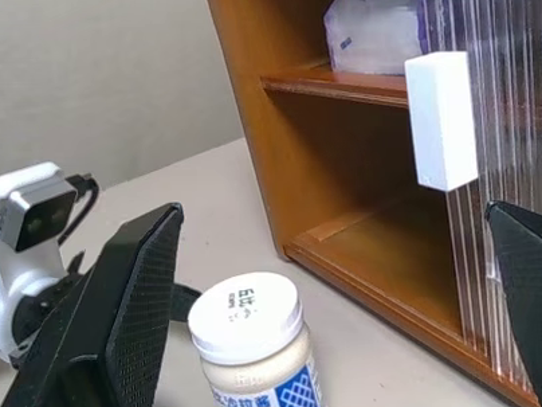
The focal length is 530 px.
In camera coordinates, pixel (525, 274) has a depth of 4 inches.
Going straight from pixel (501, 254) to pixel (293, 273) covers 14 inches.
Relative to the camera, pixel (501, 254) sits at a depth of 4 inches.
